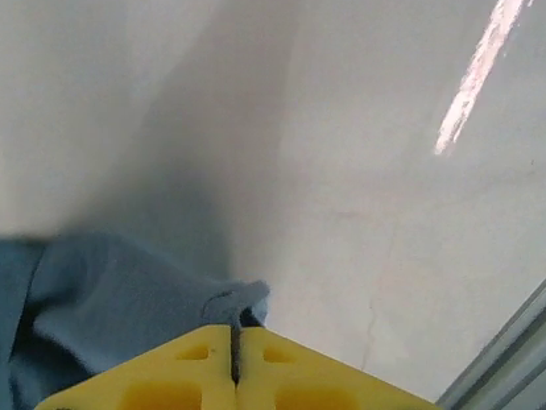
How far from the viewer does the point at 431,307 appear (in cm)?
33.2

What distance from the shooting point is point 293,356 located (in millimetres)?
81

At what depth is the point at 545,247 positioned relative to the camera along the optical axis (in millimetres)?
287

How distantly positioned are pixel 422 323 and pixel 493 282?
5.5 centimetres

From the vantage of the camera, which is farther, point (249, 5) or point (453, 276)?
point (453, 276)

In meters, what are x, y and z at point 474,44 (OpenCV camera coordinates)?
(0.079, -0.064, 0.207)

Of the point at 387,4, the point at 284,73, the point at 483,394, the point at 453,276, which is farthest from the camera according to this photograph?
the point at 483,394

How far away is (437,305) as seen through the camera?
12.99 inches

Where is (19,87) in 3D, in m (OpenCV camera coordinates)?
(-0.120, -0.055, 0.233)

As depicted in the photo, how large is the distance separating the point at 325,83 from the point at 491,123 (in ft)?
0.249

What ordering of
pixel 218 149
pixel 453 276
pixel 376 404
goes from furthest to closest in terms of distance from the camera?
pixel 453 276, pixel 218 149, pixel 376 404

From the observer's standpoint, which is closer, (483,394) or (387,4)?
(387,4)

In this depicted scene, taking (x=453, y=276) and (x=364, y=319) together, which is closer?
(x=453, y=276)

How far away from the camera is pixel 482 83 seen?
8.64 inches

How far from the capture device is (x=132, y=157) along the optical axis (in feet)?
0.851

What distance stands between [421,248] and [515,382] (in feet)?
0.548

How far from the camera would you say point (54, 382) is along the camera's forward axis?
1.004 feet

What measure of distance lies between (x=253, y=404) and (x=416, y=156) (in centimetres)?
19.9

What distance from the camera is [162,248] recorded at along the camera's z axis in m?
0.309

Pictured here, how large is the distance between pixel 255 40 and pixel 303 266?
14.8 cm

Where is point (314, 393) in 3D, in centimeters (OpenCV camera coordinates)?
(0.6, 2.6, 7.4)

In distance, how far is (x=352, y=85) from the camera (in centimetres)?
22.3

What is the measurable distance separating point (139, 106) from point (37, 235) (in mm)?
127
